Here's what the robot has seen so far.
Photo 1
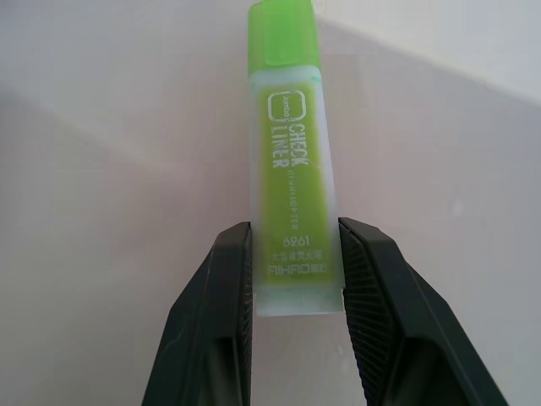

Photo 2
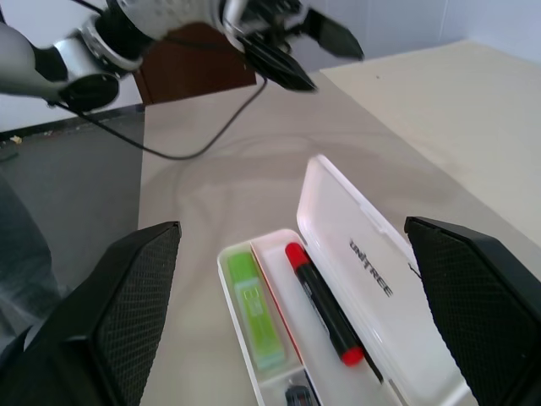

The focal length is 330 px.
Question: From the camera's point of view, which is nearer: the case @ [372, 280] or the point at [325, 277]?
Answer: The case @ [372, 280].

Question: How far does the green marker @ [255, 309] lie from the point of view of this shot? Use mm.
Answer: 281 mm.

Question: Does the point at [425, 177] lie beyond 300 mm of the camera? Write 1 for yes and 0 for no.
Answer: 1

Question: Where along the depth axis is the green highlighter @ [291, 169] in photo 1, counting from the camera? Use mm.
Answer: 91 mm.

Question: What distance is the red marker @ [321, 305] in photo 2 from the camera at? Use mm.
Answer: 273 mm.

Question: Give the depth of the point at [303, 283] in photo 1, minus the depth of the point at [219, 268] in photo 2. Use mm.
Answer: -242 mm.

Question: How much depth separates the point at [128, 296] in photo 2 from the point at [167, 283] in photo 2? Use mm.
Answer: 25 mm.

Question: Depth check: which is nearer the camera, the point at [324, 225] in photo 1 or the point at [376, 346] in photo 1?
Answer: The point at [376, 346] in photo 1.

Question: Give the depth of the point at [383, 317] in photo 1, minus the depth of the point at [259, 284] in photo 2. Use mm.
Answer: -238 mm.

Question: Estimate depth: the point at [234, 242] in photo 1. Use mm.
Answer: 76 mm.

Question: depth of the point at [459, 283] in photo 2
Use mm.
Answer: 75 mm.

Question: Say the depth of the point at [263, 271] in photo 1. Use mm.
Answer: 85 mm.

